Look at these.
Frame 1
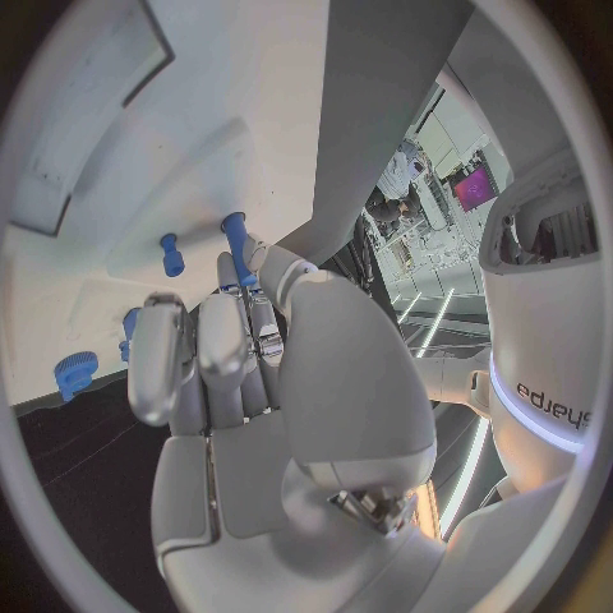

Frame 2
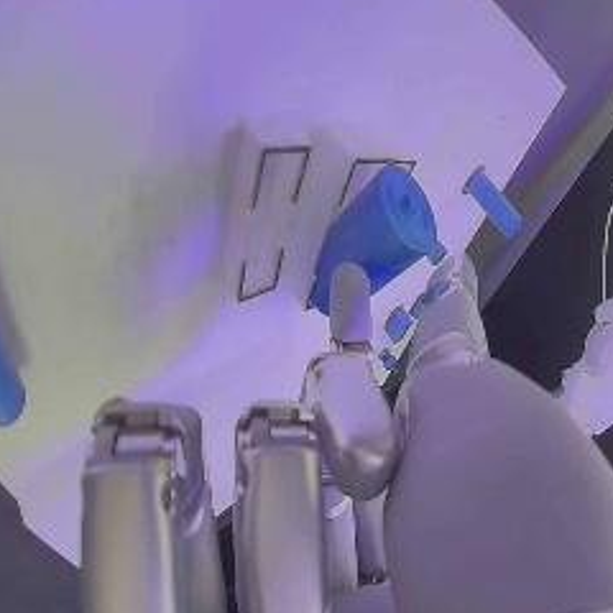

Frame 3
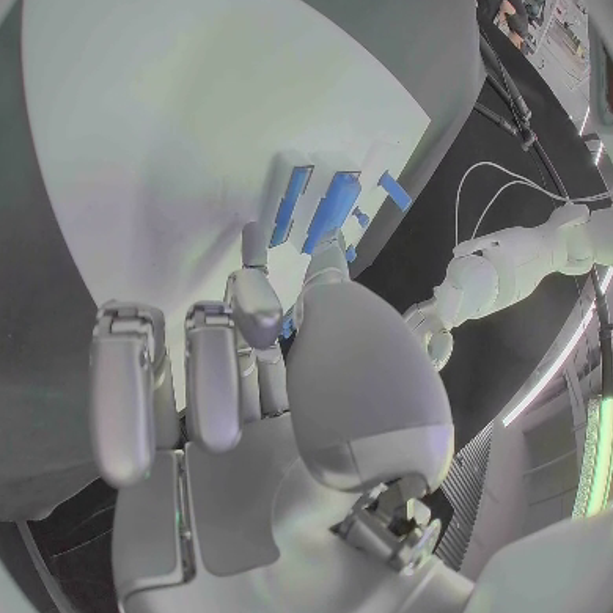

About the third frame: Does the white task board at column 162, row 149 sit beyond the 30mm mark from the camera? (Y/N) Y.
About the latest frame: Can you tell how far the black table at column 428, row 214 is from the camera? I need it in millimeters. 639
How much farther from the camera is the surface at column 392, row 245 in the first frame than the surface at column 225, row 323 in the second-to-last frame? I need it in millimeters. 3050
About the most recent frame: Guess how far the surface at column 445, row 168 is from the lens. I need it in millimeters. 533
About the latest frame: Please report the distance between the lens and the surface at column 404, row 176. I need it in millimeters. 328
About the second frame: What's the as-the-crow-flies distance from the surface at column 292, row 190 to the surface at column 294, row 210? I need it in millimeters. 8
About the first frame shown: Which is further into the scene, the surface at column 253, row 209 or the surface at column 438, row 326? surface at column 438, row 326
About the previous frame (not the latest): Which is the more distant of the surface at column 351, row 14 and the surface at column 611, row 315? surface at column 611, row 315
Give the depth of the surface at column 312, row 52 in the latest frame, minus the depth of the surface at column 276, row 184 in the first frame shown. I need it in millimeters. -51
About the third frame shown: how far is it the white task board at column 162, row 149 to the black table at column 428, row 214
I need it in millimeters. 776
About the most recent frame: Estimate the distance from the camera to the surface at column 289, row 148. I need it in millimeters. 108
